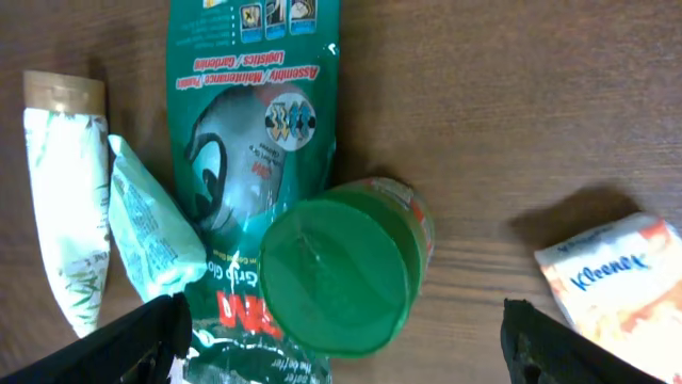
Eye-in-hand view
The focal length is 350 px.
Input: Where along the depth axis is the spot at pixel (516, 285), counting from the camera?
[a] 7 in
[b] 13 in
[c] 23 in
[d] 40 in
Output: a
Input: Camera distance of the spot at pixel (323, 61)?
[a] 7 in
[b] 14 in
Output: a
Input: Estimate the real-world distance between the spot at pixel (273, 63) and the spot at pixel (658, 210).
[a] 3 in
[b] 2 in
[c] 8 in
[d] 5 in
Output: c
